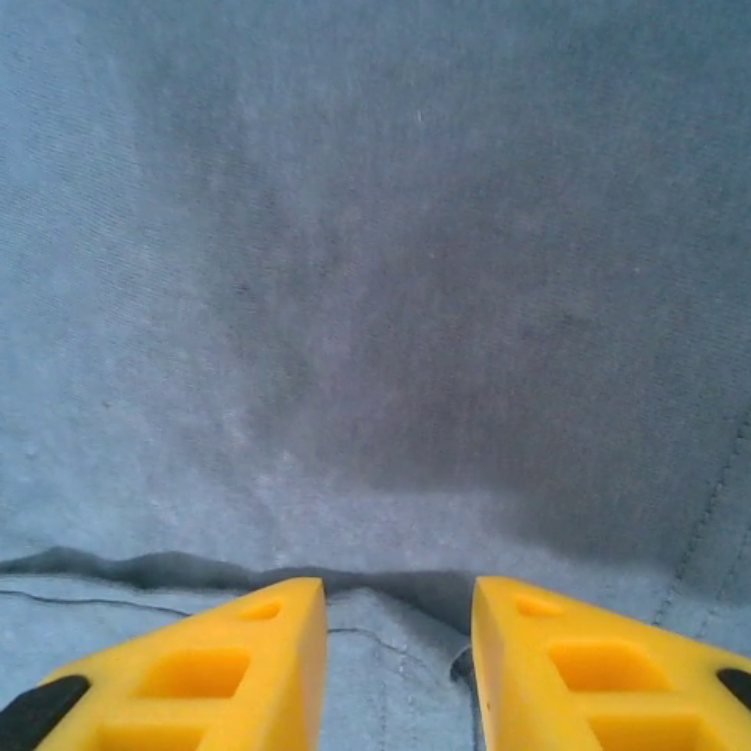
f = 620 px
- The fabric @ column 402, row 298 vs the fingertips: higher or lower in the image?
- higher
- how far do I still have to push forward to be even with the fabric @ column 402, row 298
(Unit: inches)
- 1in
